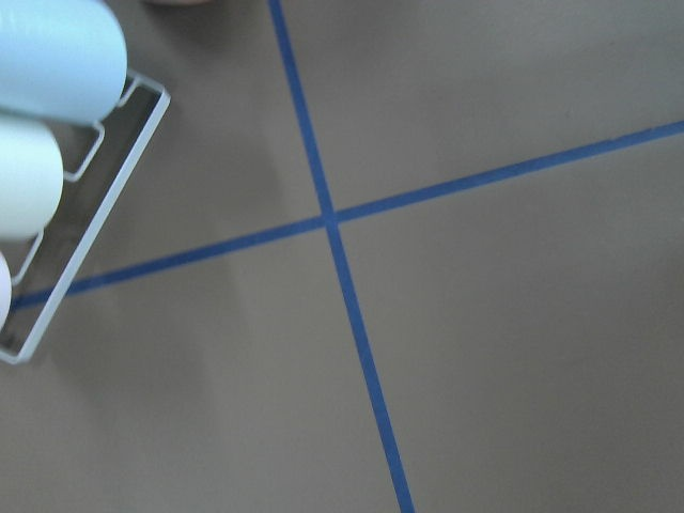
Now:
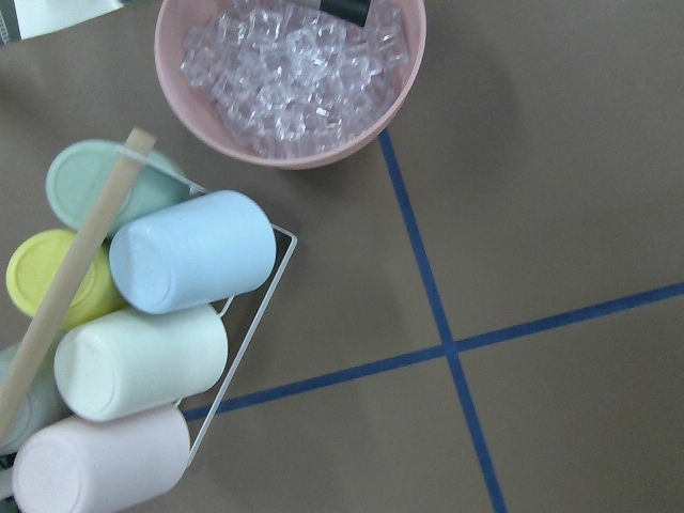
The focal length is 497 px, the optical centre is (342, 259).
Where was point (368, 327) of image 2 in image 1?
[243, 197]
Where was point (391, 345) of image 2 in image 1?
[268, 216]
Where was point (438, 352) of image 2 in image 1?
[318, 223]
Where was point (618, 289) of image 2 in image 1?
[500, 158]
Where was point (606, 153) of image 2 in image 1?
[491, 25]
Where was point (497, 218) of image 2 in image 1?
[382, 86]
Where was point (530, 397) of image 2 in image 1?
[412, 267]
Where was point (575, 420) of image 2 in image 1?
[457, 290]
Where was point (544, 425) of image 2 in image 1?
[426, 297]
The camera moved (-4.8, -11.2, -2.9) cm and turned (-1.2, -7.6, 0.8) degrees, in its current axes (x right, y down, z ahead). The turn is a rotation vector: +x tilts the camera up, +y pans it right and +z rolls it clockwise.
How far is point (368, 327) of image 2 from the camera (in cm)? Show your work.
Same point in image 1: (243, 197)
Lens distortion: small
Corrected for the turn = (243, 197) rotated by (1.2, 7.6, -0.8) degrees = (309, 188)
Shift in y = 188 - 327 = -139 px
Pixels from centre = 188 - 259 = -71 px
Depth = (focal length × move down - pixels from centre × move ahead) / shift = (497 × (-11.2) - (-71) × (-2.9)) / (-139) = (-5566.4 - 205.9) / (-139) = -5772.3 / (-139) = 41.5 cm
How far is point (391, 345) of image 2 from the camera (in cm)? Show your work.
Same point in image 1: (268, 216)
Lens distortion: small
Corrected for the turn = (268, 216) rotated by (1.2, 7.6, -0.8) degrees = (334, 207)
Shift in y = 207 - 345 = -138 px
Pixels from centre = 207 - 259 = -52 px
Depth = (focal length × move down - pixels from centre × move ahead) / shift = (497 × (-11.2) - (-52) × (-2.9)) / (-138) = (-5566.4 - 150.8) / (-138) = -5717.2 / (-138) = 41.4 cm
